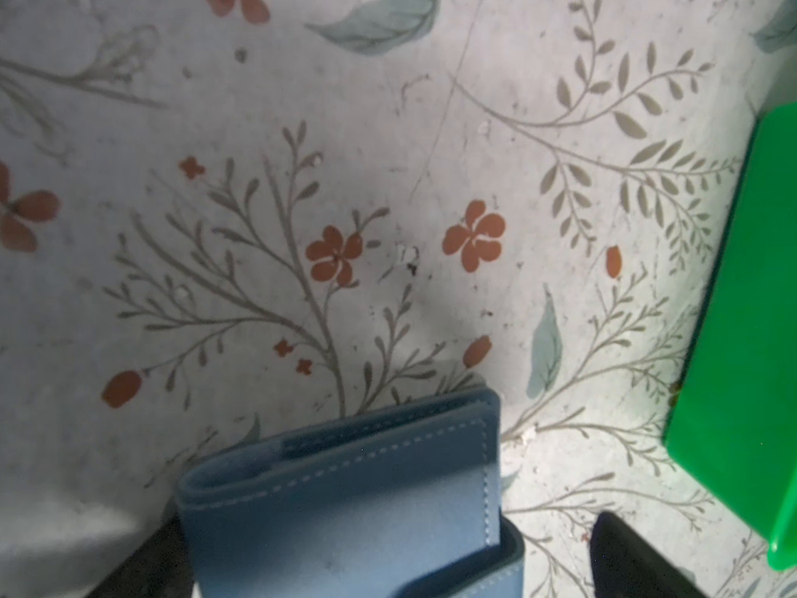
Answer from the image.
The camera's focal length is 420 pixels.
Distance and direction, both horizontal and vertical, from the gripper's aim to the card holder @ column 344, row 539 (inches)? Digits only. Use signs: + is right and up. (-0.4, 0.0)
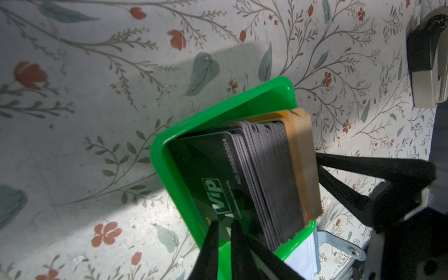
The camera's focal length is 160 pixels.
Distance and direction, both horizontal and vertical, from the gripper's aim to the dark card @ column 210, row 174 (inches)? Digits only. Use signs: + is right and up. (-0.3, 1.0)
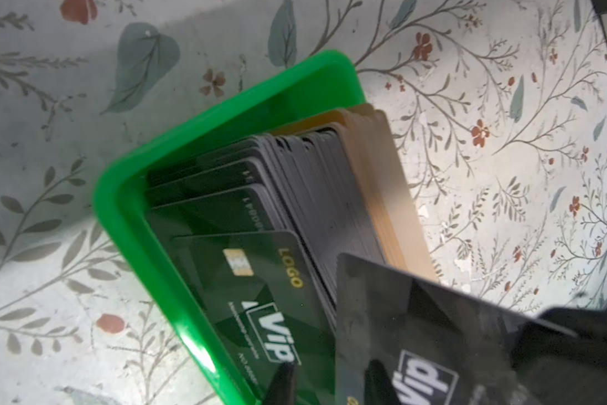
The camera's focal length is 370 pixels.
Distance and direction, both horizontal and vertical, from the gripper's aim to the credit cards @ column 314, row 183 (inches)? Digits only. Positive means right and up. (-0.1, 1.1)
